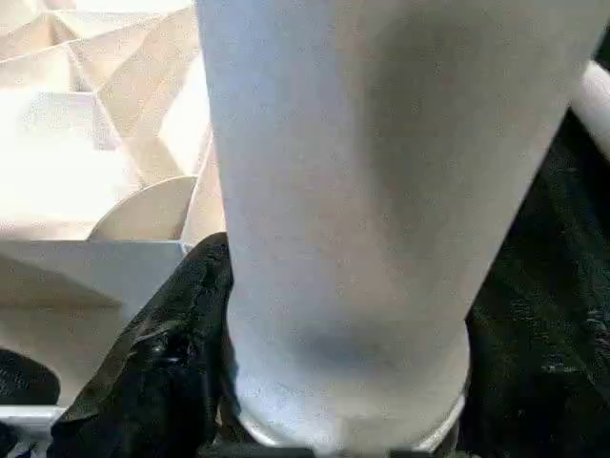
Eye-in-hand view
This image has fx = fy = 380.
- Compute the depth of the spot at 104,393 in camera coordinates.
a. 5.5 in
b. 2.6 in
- b
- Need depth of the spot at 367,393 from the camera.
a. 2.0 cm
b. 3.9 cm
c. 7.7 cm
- c
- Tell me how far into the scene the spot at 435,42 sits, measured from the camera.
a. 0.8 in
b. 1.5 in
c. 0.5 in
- b
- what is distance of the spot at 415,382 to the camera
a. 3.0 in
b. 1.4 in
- a
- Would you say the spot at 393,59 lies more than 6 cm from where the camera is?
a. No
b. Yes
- a
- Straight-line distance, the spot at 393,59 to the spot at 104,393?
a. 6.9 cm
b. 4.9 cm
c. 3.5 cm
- a
